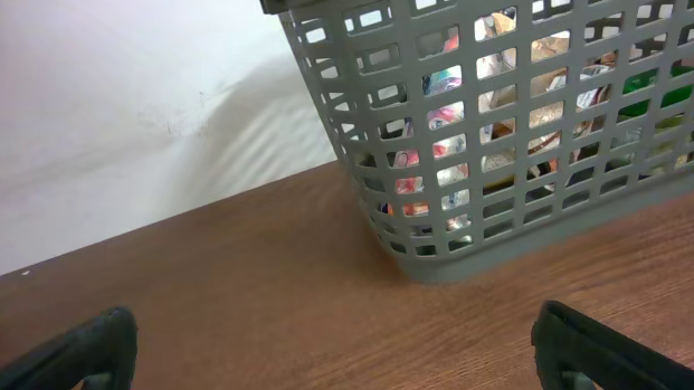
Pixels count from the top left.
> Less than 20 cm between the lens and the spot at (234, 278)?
No
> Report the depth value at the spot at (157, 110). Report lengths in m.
0.542 m
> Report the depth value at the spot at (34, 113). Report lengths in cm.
50.9 cm
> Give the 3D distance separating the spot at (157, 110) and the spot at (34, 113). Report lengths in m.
0.158 m
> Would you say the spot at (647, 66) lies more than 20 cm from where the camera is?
Yes
